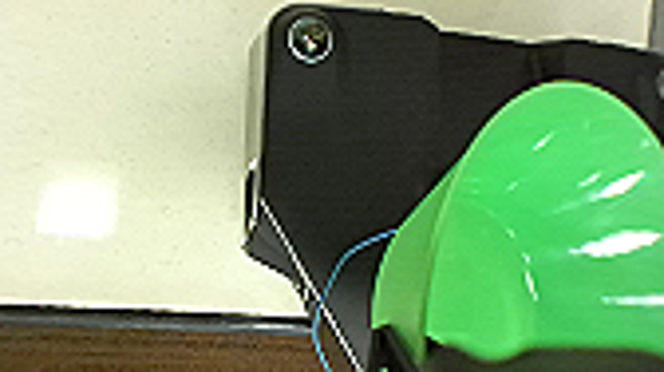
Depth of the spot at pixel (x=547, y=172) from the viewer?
18.2 centimeters

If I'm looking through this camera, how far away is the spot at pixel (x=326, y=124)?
42.9 centimeters

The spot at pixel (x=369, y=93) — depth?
44.2 centimeters

